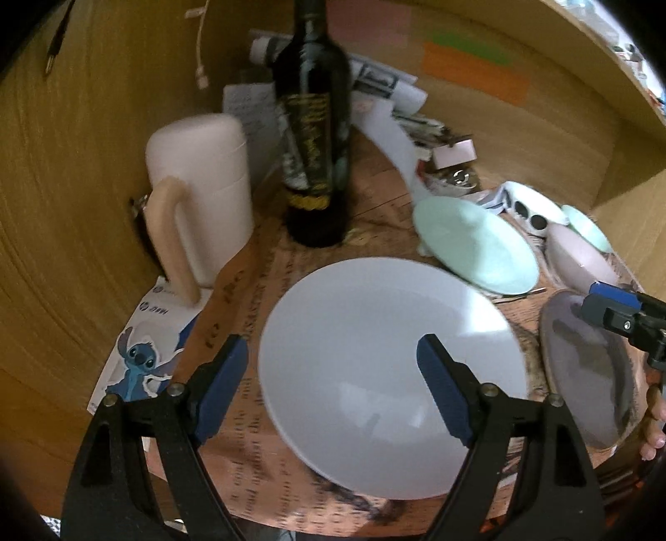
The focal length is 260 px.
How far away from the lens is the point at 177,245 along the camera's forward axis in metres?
0.137

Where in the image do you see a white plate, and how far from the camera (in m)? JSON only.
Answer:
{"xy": [375, 354], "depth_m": 0.175}

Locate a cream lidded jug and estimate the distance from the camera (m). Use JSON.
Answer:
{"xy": [200, 196], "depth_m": 0.152}

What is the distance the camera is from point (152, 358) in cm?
13.7

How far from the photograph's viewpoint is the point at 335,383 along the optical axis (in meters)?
0.156

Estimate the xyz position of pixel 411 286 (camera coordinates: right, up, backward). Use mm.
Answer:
(70, -17, -216)

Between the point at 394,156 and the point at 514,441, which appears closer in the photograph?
the point at 514,441

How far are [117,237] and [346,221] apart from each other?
22.3 centimetres

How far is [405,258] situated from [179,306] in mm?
219

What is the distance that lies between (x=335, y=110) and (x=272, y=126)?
108 millimetres

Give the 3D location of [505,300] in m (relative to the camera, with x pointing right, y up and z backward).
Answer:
(0.185, -0.034, -0.223)

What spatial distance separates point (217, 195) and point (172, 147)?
49mm

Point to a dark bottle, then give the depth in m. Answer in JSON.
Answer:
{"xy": [316, 137], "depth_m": 0.190}

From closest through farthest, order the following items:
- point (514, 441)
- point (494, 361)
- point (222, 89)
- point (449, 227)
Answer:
point (514, 441), point (494, 361), point (222, 89), point (449, 227)

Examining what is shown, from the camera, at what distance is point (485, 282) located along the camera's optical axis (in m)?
0.235

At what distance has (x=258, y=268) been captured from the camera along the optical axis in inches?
9.29

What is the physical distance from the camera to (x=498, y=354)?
0.542 ft

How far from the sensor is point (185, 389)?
68mm

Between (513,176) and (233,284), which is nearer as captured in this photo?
(233,284)

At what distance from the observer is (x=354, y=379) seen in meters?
0.160
